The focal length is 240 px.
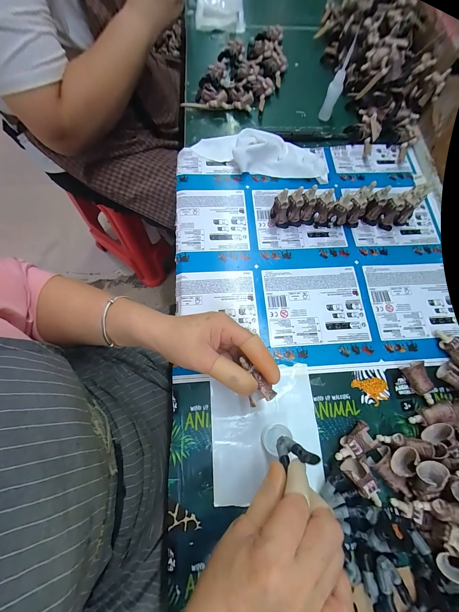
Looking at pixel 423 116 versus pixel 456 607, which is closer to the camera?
pixel 456 607

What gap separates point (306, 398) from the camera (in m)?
0.289

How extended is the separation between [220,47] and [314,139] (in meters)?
0.315

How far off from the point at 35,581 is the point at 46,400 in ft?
0.345

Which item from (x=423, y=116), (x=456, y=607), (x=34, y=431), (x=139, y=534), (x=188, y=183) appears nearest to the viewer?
(x=34, y=431)

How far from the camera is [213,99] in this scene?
16.30 inches

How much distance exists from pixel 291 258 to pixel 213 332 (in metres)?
0.182

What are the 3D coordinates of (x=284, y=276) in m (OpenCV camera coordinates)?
(0.078, -0.042, 0.339)

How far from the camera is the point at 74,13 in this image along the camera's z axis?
1.354ft

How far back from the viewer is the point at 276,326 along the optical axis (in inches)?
12.38

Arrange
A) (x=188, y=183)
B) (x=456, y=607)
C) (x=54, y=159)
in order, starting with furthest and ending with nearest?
(x=54, y=159), (x=188, y=183), (x=456, y=607)

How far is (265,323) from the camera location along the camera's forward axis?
0.317 m

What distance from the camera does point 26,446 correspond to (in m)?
0.159

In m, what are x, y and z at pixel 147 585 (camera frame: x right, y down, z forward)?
(-0.109, 0.372, 0.319)

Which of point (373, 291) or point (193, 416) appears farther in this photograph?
point (373, 291)

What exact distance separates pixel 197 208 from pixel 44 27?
348mm

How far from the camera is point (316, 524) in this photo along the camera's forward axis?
0.175 meters

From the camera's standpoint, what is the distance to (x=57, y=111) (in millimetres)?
397

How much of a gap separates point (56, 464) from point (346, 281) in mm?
366

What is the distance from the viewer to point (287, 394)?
28.9 cm

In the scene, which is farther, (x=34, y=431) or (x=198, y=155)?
(x=198, y=155)

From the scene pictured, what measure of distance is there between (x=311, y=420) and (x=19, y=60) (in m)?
0.631

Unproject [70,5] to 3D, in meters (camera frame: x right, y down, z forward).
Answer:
(-0.267, -0.506, 0.405)
